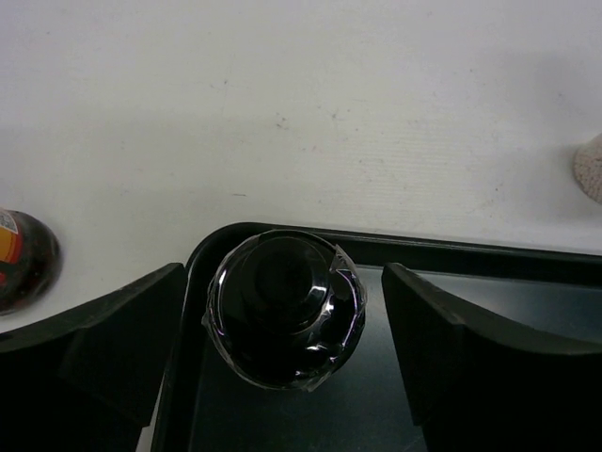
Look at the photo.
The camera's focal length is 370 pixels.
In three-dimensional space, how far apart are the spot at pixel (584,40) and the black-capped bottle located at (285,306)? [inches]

Around 15.5 inches

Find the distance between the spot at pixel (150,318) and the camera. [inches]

Around 4.6 inches

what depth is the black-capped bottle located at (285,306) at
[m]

Around 0.098 metres

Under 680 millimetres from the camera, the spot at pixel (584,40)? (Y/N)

Y

